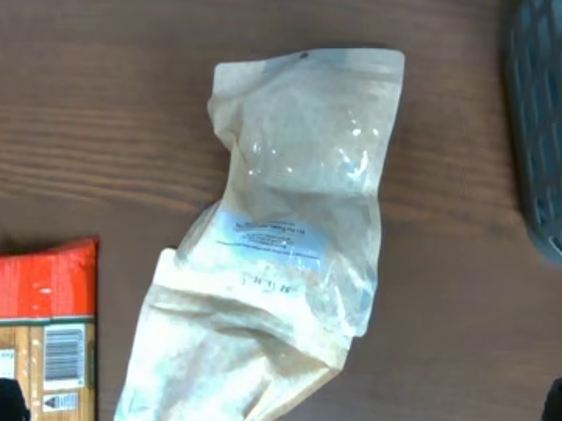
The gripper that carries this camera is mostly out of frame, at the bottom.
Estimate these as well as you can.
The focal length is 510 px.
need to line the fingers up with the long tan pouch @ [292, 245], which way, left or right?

right

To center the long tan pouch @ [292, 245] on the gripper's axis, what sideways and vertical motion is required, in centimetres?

1.9 cm right / 8.4 cm down

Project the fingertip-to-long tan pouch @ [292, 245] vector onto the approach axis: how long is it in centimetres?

roughly 22.4 cm

